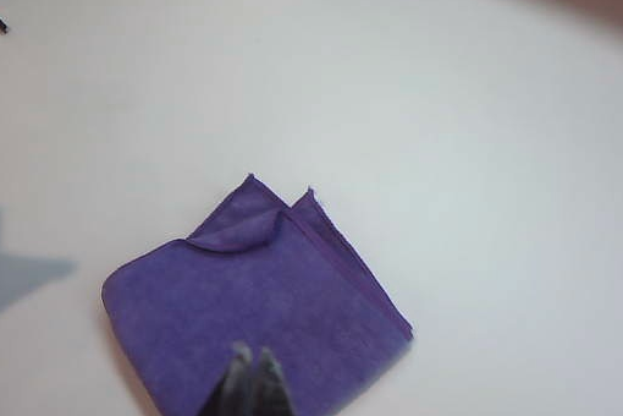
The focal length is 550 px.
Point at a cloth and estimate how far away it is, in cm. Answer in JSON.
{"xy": [265, 277], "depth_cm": 39.4}
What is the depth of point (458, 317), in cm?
36.9
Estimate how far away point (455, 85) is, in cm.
48.7
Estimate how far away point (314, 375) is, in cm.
34.1
